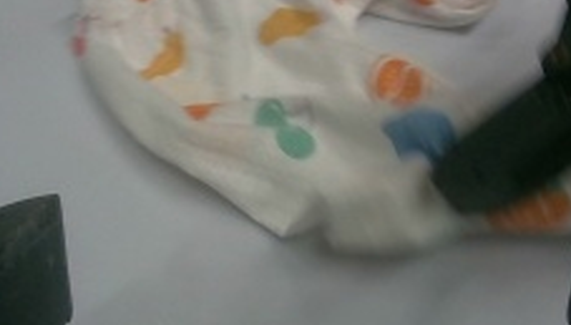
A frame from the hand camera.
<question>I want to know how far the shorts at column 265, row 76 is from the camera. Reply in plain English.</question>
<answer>The shorts at column 265, row 76 lies at roughly 244 mm from the camera.</answer>
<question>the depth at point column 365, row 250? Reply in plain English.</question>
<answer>From the lens, point column 365, row 250 is about 179 mm away.</answer>
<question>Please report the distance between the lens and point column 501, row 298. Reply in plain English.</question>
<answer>Looking through the camera, point column 501, row 298 is about 171 mm away.</answer>
